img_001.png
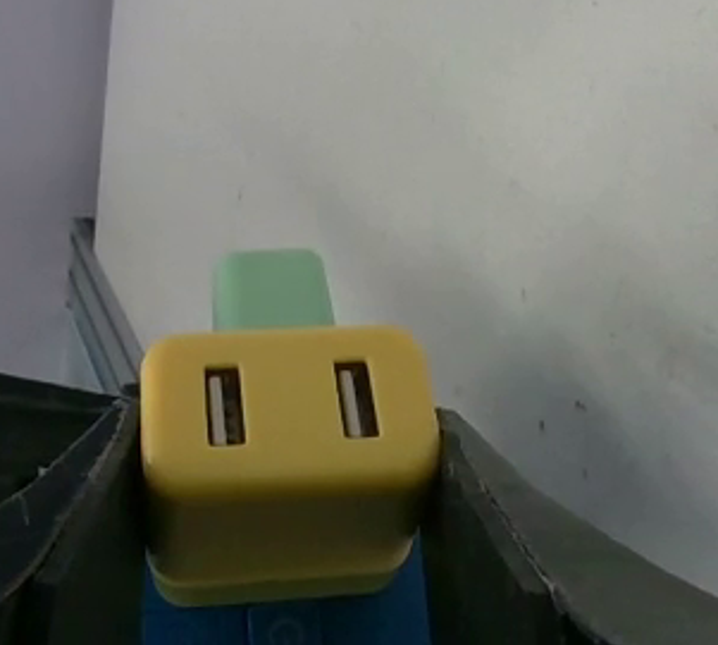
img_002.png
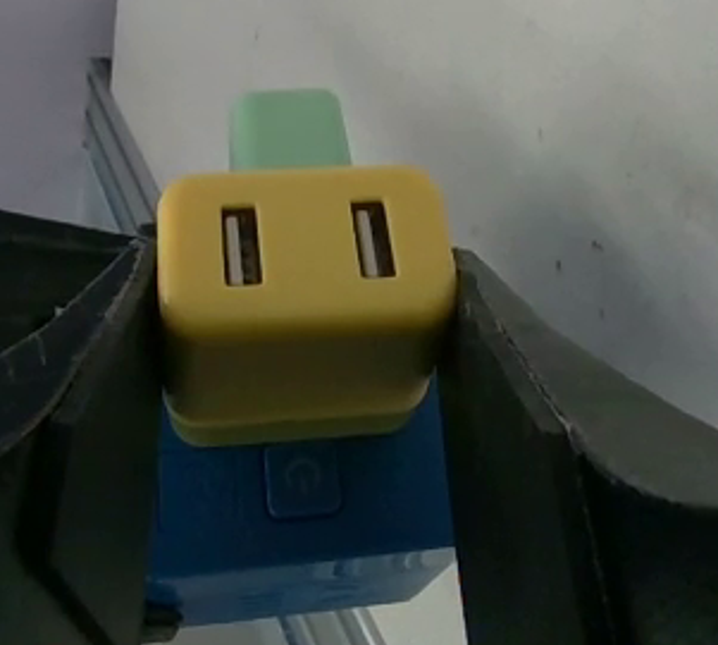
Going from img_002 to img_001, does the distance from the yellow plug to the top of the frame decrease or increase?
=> increase
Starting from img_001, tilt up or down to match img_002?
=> down
